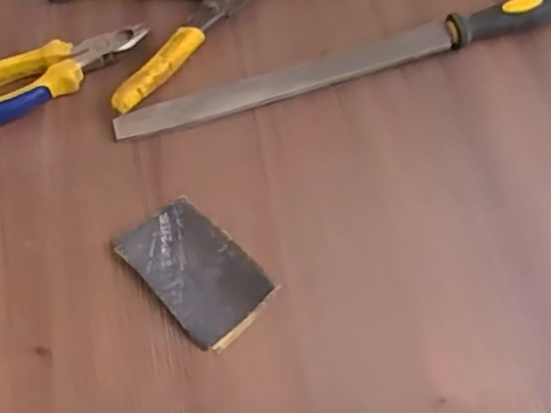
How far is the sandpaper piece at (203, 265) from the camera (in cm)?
51.9
